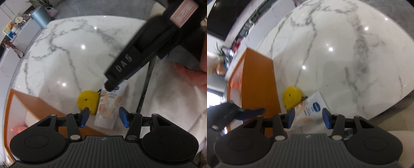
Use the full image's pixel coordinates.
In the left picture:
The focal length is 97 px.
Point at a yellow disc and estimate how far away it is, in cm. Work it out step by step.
Pixel: (87, 101)
Endpoints: (77, 99), (98, 104)
Span in the image = √((98 − 77)² + (104 − 99)²) = 22 px
Physical span ≈ 5.1 cm
Depth = focal length × physical span ÷ span in the image = 97 × 5.1 ÷ 22 = 22.5 cm
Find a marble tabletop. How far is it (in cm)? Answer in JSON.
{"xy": [72, 54], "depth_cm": 29.7}
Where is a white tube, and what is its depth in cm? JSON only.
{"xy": [110, 104], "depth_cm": 20.4}
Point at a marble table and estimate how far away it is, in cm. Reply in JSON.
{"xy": [62, 54], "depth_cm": 30.9}
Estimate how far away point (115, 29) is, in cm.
29.3
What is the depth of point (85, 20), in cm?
34.7
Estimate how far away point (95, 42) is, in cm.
29.0
